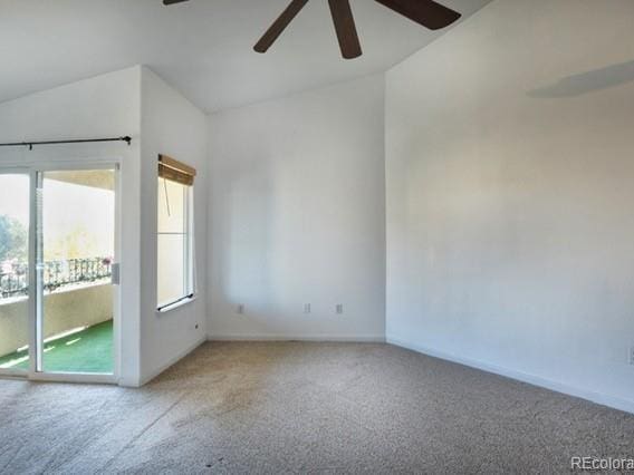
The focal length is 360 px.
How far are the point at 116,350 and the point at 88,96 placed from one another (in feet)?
7.58

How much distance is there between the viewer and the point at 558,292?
10.5 ft

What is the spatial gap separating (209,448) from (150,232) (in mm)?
1991

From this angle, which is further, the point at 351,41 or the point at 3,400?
the point at 3,400

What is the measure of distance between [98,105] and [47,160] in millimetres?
713

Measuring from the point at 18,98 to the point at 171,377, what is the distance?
2974mm

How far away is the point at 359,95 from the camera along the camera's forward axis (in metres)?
4.63

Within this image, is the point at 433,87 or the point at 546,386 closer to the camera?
the point at 546,386

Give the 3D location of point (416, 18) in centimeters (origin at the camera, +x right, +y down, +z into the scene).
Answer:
(54, -119, 200)

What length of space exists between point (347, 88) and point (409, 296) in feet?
8.85

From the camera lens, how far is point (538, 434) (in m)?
2.50

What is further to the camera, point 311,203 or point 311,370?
point 311,203

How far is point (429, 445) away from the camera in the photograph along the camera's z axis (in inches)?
91.8

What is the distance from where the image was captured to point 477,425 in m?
2.59

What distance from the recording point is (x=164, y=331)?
3.61 meters

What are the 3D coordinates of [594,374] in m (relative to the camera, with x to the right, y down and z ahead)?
(2.22, 1.10, 3.01)

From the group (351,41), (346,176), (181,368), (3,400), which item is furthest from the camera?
(346,176)

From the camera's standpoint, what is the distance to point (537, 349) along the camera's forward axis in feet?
10.9

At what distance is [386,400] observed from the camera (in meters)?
2.97

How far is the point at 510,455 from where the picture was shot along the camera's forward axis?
225 centimetres

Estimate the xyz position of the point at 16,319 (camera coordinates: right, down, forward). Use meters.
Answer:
(-2.92, 0.80, 3.42)

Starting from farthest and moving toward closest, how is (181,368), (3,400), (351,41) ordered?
(181,368) → (3,400) → (351,41)

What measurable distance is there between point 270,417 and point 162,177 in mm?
2477
